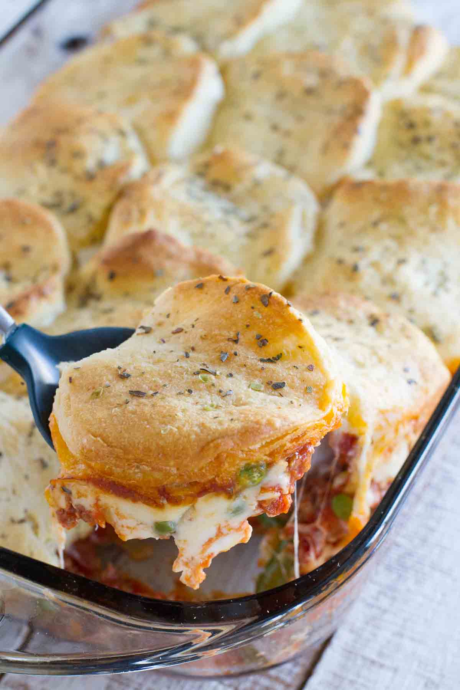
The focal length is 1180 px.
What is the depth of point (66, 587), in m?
0.323
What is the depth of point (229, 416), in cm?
30.5
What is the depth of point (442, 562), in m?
0.402
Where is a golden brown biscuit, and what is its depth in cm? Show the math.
Location: (194, 419)
Edges: (64, 524), (309, 326)
Span in pixels = √((309 - 64)² + (524 - 326)²) = 315 px
Physical span ≈ 8.3 cm
Distance from the camera = focal length · physical span / span in pixels = 1180 · 8.3 / 315 = 31.1 cm
